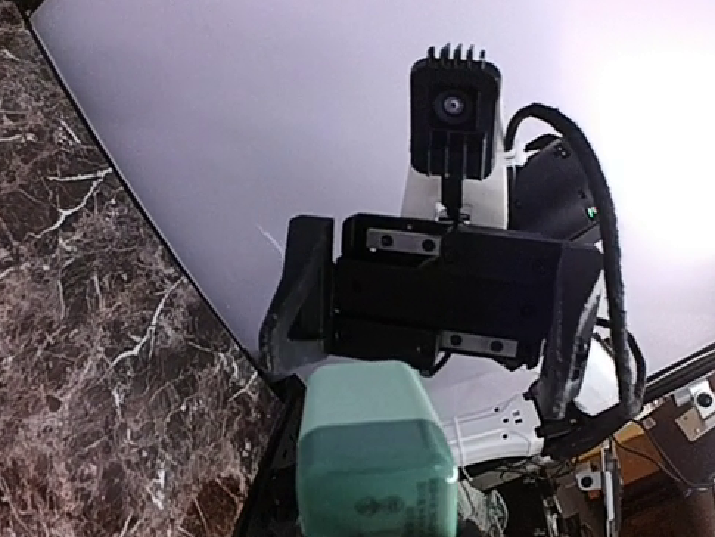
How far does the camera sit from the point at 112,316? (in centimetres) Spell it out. fifty centimetres
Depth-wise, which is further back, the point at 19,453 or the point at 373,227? the point at 19,453
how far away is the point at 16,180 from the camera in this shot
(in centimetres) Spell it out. forty-five centimetres
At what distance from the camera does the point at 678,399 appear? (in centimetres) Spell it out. seventy-one centimetres
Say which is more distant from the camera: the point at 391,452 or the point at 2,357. the point at 2,357
